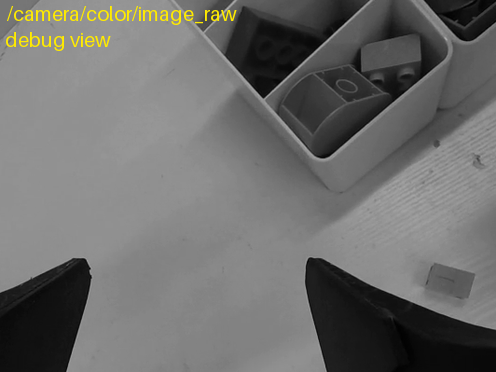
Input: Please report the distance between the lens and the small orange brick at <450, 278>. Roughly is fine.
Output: 22 cm
